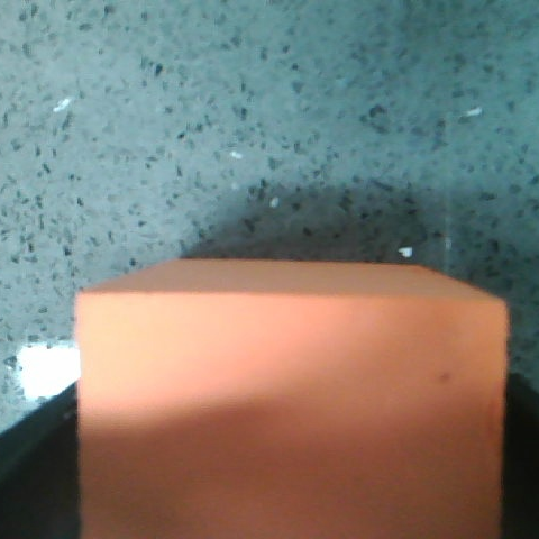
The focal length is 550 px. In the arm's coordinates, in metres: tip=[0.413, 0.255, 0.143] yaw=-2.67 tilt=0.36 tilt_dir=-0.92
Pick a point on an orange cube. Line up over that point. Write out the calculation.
Orange cube: pixel (291, 371)
Spot straight below the gripper: (301, 408)
Error right in the picture ≈ 0.001 m
Error up in the picture ≈ 0.015 m
Picture right, in the arm's axes = (cos(yaw), sin(yaw)) = (cos(-2.67), sin(-2.67)) = (-0.891, -0.454)
Picture up, in the arm's axes = (-sin(yaw), cos(yaw)) = (0.454, -0.891)
Move = error right * picture right + error up * picture up = 0.001 * (-0.891, -0.454) + 0.015 * (0.454, -0.891) = (0.006, -0.014) m
New position = tip + move = (0.413, 0.255) + (0.006, -0.014) = (0.419, 0.241) m
Length of the move = sqrt(0.006^2 + (-0.014)^2) = 0.015 m
Lined up to begin with (within 0.02 m)? 0.015 < 0.02, so yes
